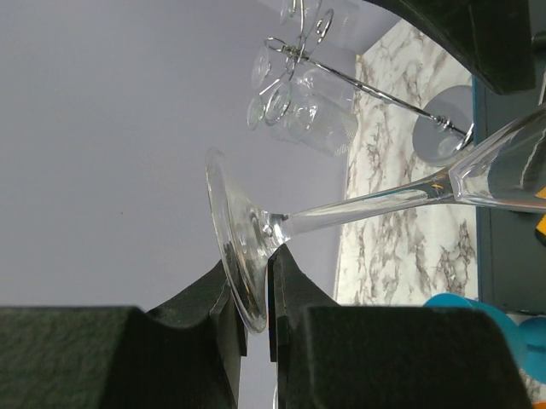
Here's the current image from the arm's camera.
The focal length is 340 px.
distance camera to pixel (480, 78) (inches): 6.6
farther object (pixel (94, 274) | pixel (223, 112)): pixel (223, 112)
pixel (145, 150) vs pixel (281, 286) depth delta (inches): 23.2
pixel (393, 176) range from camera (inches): 27.9
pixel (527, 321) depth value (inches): 15.9
